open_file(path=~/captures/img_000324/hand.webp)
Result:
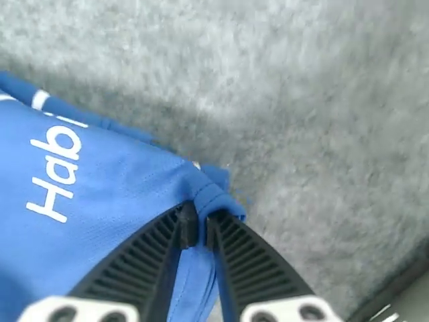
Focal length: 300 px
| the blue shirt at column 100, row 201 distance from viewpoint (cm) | 14.1 |
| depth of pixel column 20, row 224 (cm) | 14.4 |
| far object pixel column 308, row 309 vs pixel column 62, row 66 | pixel column 62, row 66 |
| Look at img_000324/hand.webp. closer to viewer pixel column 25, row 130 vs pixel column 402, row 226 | pixel column 25, row 130 |
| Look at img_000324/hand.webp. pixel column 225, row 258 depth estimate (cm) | 9.7 |
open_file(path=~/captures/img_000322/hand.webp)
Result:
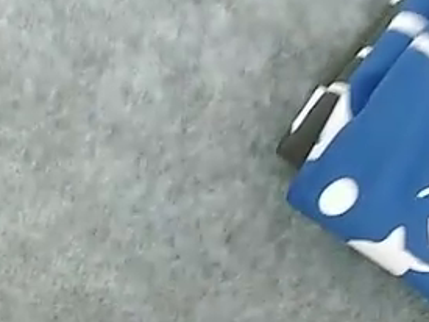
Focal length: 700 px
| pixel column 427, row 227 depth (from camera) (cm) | 22.3 |
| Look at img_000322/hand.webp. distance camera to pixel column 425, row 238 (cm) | 22.4 |
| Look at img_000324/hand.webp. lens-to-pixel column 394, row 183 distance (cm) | 16.1 |
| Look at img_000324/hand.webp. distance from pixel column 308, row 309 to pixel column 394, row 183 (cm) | 11.4 |
